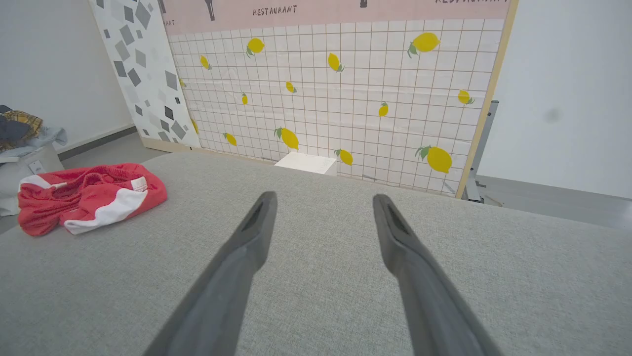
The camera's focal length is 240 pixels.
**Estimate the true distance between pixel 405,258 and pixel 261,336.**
18.6 cm

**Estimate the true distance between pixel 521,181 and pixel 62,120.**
243.6 cm

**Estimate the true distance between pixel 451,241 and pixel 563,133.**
85.7 cm

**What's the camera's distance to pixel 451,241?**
29.3 cm

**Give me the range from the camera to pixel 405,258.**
7.9 cm

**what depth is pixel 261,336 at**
20.7 cm

